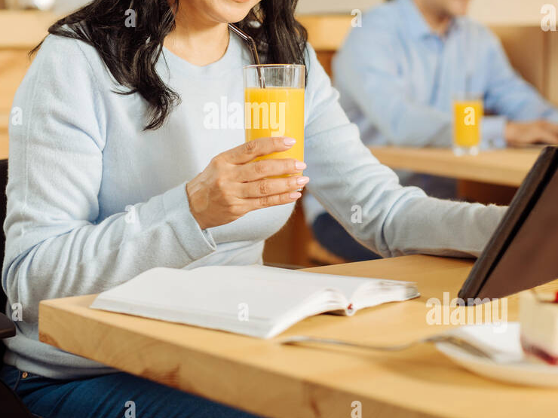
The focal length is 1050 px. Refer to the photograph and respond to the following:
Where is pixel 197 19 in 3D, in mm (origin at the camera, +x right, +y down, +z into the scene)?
(-117, -272, 1486)

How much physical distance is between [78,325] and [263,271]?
0.73 ft

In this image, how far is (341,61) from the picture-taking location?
10.1 feet

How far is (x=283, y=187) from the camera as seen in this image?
1.12 meters

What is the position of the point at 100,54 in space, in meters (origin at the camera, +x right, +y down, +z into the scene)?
(-0.23, -0.20, 1.36)

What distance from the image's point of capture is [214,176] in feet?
3.67

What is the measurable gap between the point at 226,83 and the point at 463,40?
2.03 m

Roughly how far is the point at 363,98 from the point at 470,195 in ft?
1.79

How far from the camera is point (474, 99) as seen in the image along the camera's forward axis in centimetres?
274

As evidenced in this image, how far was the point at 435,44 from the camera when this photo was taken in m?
3.31

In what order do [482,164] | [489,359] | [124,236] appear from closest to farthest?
1. [489,359]
2. [124,236]
3. [482,164]

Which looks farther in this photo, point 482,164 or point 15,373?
point 482,164

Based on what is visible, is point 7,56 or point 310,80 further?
point 7,56

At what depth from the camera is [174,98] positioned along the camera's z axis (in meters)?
1.40

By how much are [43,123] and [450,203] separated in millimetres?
544

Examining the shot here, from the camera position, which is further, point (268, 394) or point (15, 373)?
point (15, 373)

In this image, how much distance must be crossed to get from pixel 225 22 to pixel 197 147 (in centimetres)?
19

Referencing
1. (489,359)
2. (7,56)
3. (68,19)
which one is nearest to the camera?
(489,359)

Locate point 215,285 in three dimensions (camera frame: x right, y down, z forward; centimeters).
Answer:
(-7, 8, 108)

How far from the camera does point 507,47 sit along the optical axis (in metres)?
3.63

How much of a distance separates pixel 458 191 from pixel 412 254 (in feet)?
6.17

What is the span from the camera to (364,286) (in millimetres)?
1073

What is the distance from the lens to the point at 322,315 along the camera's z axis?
40.7 inches
